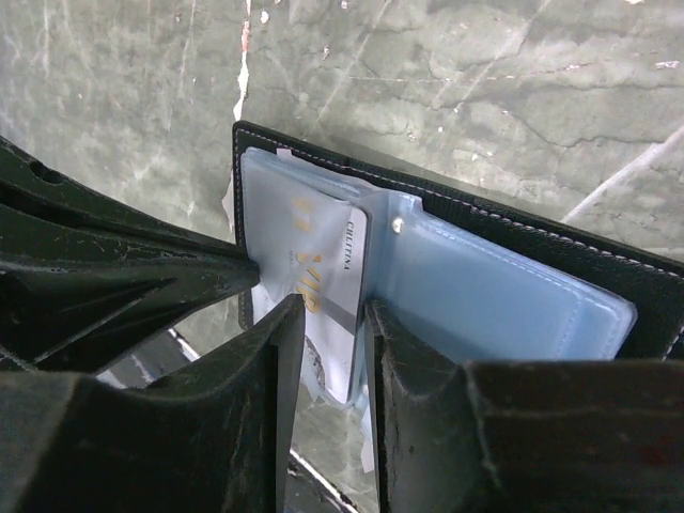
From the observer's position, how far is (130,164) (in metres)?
0.242

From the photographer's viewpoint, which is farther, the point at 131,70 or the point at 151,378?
the point at 151,378

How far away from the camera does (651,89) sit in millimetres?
87

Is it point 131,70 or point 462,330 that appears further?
point 131,70

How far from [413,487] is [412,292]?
73 mm

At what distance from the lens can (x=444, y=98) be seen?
11.6 centimetres

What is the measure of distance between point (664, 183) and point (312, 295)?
10.9 cm

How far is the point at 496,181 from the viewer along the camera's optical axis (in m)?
0.113

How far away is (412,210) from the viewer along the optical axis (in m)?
0.123

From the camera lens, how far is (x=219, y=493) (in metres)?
0.063

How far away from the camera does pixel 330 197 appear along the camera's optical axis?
5.04 inches

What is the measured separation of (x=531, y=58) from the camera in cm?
9.9

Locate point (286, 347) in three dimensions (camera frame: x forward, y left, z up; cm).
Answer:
(11.4, 1.7, -2.6)

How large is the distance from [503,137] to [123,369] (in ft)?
1.169

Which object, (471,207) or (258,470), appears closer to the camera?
(258,470)

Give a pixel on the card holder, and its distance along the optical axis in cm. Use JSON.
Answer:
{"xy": [534, 241], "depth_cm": 10.6}

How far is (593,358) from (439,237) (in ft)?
0.156

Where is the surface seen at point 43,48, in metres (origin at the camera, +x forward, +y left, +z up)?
(0.269, 0.198, 0.133)
